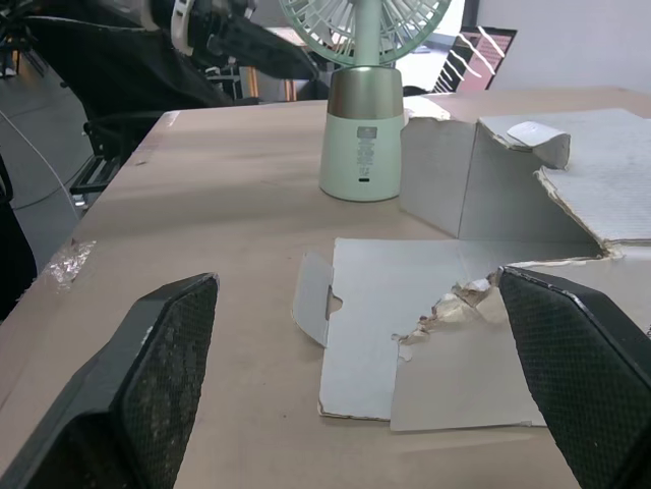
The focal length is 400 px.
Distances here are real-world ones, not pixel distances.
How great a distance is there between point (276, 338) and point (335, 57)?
228 mm

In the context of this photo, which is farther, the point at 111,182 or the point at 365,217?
the point at 111,182

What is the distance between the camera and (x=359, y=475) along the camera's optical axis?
14.3 centimetres

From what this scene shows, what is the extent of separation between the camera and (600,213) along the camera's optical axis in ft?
0.444

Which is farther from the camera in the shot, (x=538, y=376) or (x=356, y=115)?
(x=356, y=115)

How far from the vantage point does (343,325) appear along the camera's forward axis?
8.17 inches

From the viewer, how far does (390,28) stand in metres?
0.312

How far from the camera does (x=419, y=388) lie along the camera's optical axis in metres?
0.139

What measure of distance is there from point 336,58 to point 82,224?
23.6cm

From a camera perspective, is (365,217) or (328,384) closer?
(328,384)

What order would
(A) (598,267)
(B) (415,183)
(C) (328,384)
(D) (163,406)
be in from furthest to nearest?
(B) (415,183) > (C) (328,384) > (A) (598,267) > (D) (163,406)

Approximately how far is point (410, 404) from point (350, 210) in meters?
0.197

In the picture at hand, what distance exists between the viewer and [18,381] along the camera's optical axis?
183 millimetres

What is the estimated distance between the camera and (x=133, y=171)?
1.334ft

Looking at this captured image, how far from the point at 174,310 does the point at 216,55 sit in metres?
0.314

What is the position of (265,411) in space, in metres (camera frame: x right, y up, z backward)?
(-0.024, -0.069, -0.166)

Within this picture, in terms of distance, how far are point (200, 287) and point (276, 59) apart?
0.969 ft

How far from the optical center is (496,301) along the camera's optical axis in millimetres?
108

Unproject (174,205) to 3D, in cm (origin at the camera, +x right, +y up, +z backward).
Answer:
(-12.6, 3.3, -33.8)

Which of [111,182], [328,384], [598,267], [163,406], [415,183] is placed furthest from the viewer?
[111,182]

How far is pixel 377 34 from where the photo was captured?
0.298 m

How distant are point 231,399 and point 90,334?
9.2 centimetres

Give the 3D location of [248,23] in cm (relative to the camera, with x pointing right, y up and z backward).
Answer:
(-6.0, 17.8, -32.2)
